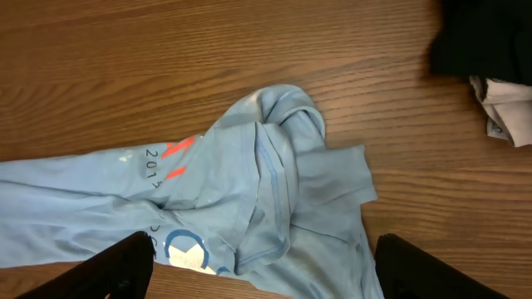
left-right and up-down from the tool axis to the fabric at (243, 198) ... Left: 2.4 cm, then down: 10.1 cm
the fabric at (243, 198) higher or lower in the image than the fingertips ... Higher
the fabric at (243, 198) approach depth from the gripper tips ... 17.5 cm
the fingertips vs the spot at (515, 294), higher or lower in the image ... Higher
